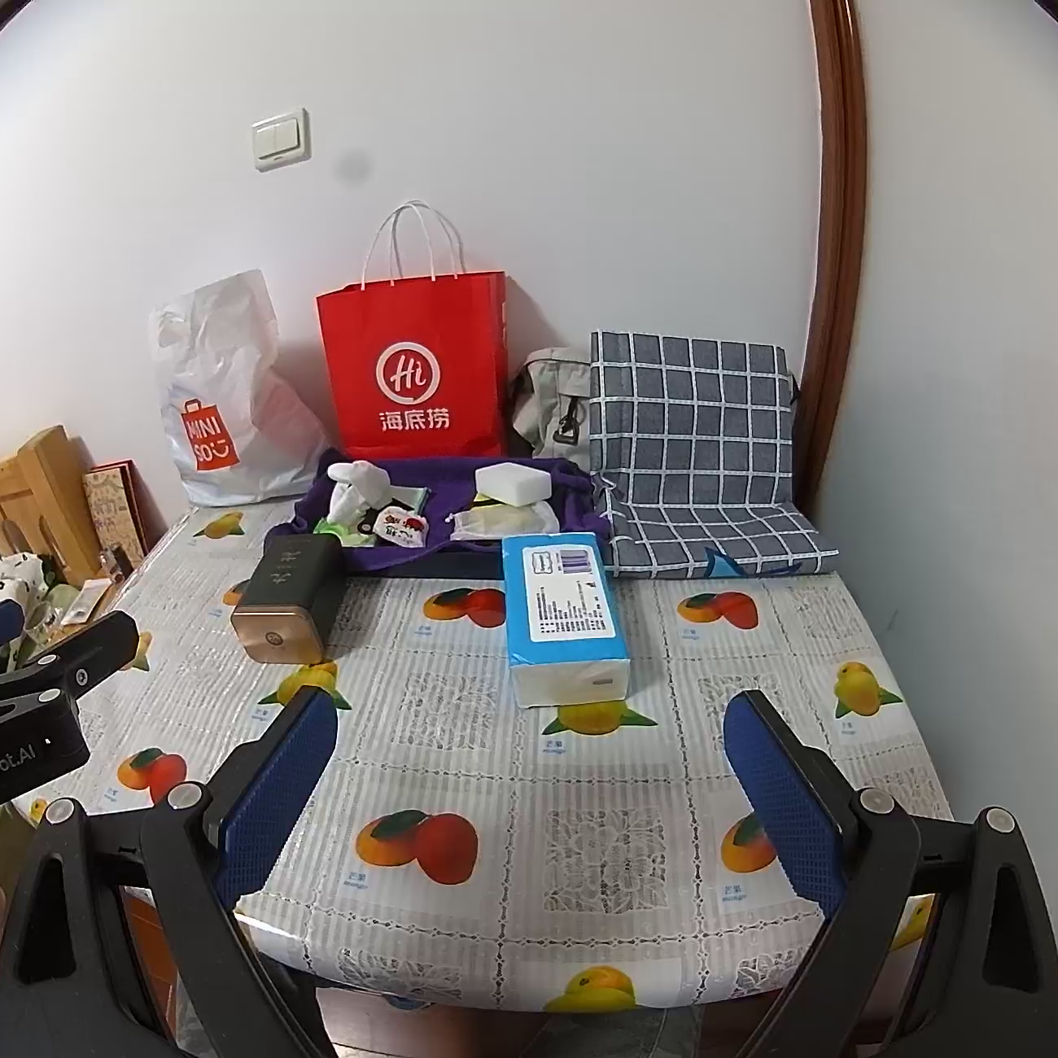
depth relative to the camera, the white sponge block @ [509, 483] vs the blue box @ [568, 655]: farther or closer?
farther
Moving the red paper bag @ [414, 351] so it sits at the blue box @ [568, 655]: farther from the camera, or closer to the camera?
closer
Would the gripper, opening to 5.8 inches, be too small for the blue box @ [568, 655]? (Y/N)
N
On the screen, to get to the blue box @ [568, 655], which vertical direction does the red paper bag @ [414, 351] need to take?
down
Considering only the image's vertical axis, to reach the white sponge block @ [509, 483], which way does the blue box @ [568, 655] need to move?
up
